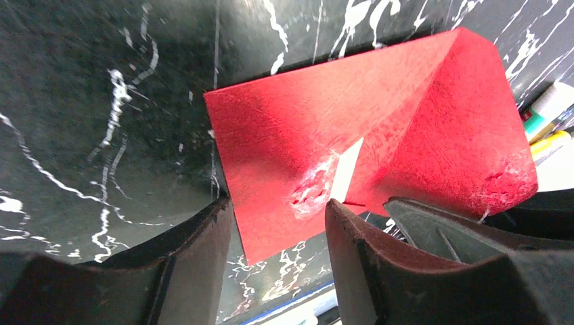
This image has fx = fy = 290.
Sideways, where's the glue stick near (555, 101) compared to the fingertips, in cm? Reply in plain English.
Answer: My estimate is 22.2 cm to the right.
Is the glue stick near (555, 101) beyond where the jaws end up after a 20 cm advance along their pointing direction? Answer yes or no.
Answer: no
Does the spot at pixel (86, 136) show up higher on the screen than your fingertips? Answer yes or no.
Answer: Yes.
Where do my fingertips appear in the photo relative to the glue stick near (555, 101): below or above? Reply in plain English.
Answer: In the photo, the fingertips are below the glue stick near (555, 101).
